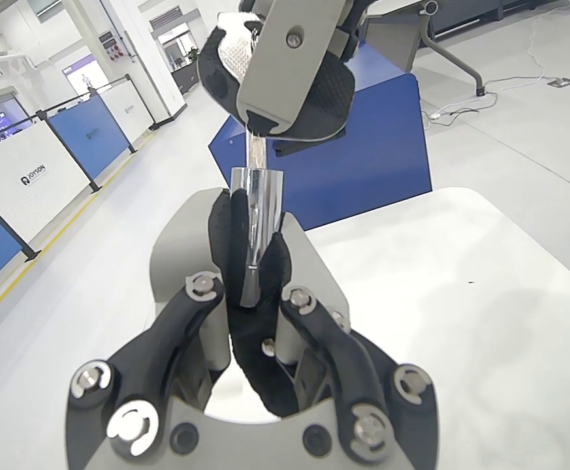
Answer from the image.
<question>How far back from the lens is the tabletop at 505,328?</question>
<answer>It's roughly 14.7 in from the lens.</answer>
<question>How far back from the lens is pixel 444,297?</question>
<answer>It's roughly 17.0 in from the lens.</answer>
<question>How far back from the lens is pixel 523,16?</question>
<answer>It's roughly 132.1 in from the lens.</answer>
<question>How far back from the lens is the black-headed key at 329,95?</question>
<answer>It's roughly 4.7 in from the lens.</answer>
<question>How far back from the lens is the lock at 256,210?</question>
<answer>It's roughly 4.3 in from the lens.</answer>
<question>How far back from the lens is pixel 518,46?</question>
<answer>It's roughly 109.3 in from the lens.</answer>
